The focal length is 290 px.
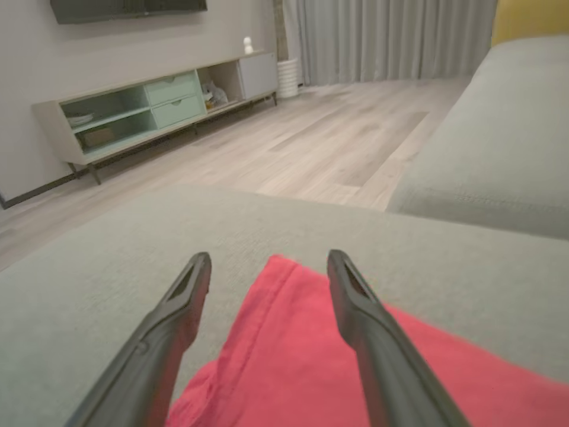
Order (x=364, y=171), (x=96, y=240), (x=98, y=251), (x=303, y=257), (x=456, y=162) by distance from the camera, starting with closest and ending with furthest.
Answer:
(x=303, y=257)
(x=98, y=251)
(x=96, y=240)
(x=456, y=162)
(x=364, y=171)

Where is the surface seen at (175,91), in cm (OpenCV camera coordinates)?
(-76.0, -84.4, 203.9)

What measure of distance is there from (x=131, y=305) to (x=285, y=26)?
12.620ft

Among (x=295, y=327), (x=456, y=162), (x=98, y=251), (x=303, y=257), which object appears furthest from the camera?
(x=456, y=162)

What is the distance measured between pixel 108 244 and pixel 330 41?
12.398ft

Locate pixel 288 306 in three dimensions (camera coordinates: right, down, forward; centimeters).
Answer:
(0.2, 5.1, 15.8)

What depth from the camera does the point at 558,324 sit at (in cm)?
18.4

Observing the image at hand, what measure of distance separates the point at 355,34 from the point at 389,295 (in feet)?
12.265

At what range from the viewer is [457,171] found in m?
0.475

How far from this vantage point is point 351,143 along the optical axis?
1.717 meters

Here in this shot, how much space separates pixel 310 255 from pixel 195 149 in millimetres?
1999

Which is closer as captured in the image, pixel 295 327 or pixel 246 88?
pixel 295 327

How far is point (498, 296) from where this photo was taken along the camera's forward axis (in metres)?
0.212

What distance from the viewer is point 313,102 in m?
2.886

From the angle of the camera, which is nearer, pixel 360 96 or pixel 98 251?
pixel 98 251

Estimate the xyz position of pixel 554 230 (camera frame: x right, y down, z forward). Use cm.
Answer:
(34.5, 2.2, 38.3)

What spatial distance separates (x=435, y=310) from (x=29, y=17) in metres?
2.394

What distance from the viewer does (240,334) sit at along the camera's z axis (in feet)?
0.511

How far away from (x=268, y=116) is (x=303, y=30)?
1.622 metres

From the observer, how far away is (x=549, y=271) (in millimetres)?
234

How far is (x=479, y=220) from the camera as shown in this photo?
0.425 meters

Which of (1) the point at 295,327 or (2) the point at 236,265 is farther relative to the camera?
(2) the point at 236,265

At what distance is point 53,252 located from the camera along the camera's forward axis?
37.4 centimetres
